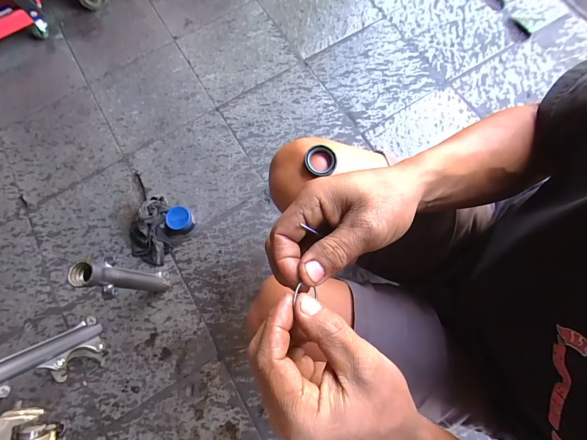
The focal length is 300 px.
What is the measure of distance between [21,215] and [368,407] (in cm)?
101.7

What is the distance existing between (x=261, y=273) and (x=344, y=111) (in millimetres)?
496

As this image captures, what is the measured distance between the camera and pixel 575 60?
84.3cm

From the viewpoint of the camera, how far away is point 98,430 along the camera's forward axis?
0.662 meters

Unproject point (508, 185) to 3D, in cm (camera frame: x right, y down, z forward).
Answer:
(23.6, -3.7, 33.1)

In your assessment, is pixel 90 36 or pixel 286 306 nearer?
pixel 286 306

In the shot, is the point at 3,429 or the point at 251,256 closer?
the point at 3,429

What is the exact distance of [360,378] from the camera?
7.14 inches

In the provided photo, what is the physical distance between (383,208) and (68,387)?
84.9 cm

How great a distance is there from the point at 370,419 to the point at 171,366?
0.647 m

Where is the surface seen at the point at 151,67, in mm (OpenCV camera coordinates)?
(-437, -472, 929)

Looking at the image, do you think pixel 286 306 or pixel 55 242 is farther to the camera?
pixel 55 242

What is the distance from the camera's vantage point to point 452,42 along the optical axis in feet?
2.887

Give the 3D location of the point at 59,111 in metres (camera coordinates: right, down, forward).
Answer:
(-0.698, -0.326, 0.900)

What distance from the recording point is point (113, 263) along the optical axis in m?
0.540

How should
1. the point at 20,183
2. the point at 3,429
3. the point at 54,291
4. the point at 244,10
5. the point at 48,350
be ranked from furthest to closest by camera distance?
the point at 244,10 → the point at 20,183 → the point at 54,291 → the point at 48,350 → the point at 3,429

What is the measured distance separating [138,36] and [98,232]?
25.53 inches

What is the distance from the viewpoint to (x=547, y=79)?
83.1 cm

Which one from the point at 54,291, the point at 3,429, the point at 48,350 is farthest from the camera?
the point at 54,291

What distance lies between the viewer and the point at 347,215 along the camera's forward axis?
21.9 cm

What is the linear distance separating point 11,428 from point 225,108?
2.576 ft

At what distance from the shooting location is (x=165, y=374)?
2.250 feet

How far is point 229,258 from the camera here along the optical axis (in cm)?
75.0
